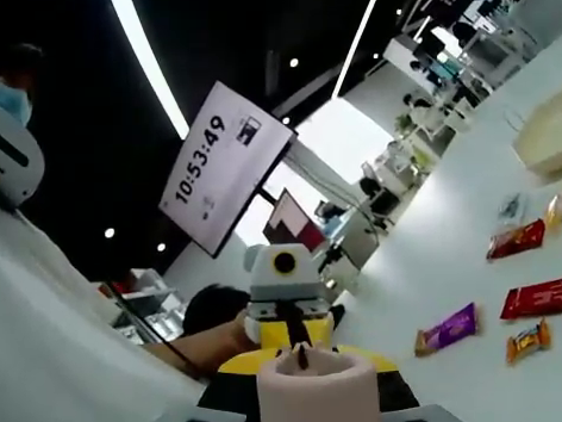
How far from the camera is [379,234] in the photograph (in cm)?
237.8

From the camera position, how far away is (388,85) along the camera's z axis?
523.0cm

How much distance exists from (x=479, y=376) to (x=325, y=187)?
16.394ft

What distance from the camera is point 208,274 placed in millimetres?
4447

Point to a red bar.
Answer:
(547, 295)

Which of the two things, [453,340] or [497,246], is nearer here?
[453,340]

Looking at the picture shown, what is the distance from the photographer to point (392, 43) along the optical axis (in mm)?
4638

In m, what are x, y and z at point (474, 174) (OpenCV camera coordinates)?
(0.425, -0.091, 0.436)

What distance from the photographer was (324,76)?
448.0 centimetres

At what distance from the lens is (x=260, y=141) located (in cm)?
79.5

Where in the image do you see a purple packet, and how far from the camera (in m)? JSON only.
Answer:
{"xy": [447, 330], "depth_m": 0.198}

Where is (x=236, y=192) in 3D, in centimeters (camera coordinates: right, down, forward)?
(-15.8, -6.6, 88.2)

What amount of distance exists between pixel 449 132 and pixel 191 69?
3577mm

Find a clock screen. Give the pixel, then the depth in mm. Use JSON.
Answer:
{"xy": [220, 167], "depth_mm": 871}

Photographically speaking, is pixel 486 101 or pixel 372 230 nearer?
pixel 486 101

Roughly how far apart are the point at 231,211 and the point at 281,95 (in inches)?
152.70

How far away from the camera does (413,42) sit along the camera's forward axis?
14.667ft

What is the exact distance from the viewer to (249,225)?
4.708m

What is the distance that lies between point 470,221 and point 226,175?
0.753m

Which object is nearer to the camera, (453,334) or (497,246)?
(453,334)
